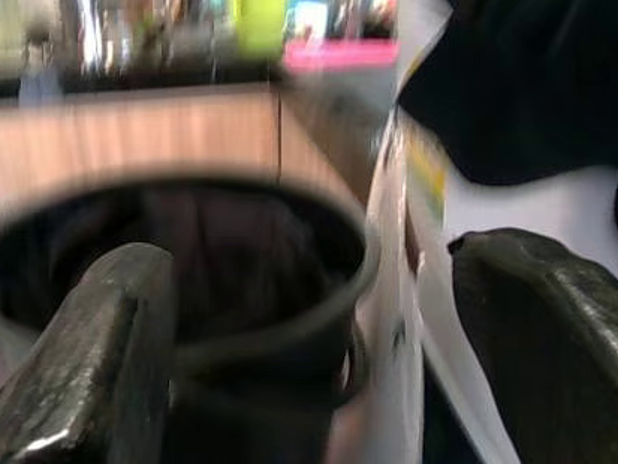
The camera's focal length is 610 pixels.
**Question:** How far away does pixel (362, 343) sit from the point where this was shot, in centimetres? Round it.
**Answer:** Approximately 39 centimeters.

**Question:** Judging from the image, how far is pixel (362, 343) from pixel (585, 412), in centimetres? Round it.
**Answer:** Approximately 32 centimeters.

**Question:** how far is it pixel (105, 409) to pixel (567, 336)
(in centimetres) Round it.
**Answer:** Approximately 5 centimeters.

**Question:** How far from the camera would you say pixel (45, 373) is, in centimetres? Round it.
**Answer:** Approximately 6 centimeters.

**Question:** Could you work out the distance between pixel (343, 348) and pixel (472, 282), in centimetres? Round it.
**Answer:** Approximately 31 centimeters.

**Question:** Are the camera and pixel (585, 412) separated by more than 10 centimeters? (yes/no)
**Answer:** No.

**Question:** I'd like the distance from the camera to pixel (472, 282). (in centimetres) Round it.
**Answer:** Approximately 10 centimeters.

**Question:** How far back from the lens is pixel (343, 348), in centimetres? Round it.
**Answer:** Approximately 40 centimeters.

